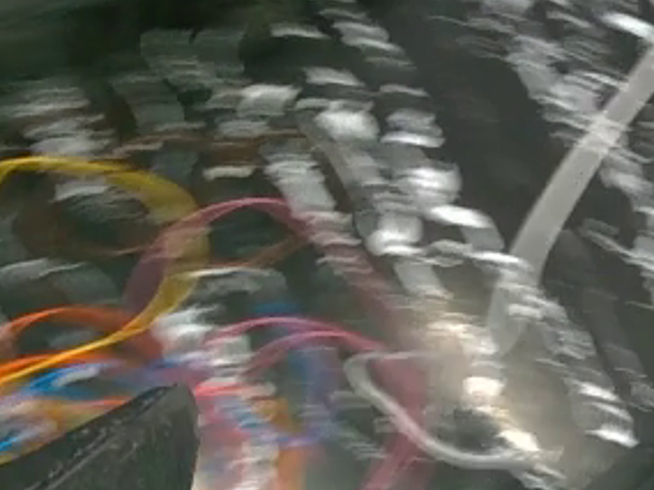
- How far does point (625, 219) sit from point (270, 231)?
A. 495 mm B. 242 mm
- B
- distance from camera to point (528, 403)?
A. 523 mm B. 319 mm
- A
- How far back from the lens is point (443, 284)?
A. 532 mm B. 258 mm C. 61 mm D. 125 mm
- A
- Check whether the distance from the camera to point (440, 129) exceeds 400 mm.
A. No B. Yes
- B
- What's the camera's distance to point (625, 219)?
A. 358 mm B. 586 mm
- B
